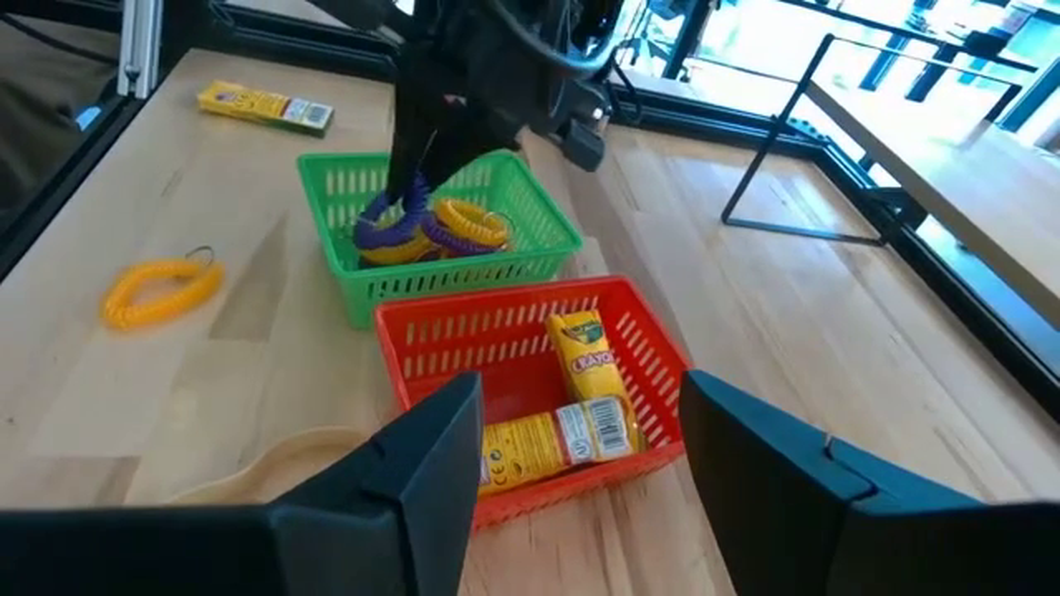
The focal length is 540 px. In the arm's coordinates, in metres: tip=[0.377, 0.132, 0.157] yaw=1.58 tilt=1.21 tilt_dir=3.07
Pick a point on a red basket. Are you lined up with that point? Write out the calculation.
Red basket: pixel (547, 323)
Where the gripper would land if lowered vertically: below the image
Offset right in the image ~ 0.018 m
Offset up in the image ~ 0.151 m
Image right, in the arm's axes = (cos(yaw), sin(yaw)) = (cos(1.58), sin(1.58)) = (-0.009, 1.000)
Image up, in the arm's axes = (-sin(yaw), cos(yaw)) = (-1.000, -0.009)
Move = offset right * image right + offset up * image up = 0.018 * (-0.009, 1.000) + 0.151 * (-1.000, -0.009) = (-0.151, 0.017) m
Target = tip + move = (0.377, 0.132) + (-0.151, 0.017) = (0.226, 0.149) m
Distance to move = sqrt((-0.151)**2 + 0.017**2) = 0.152 m
Lined up (within 0.02 m)? 0.152 >= 0.02, so no
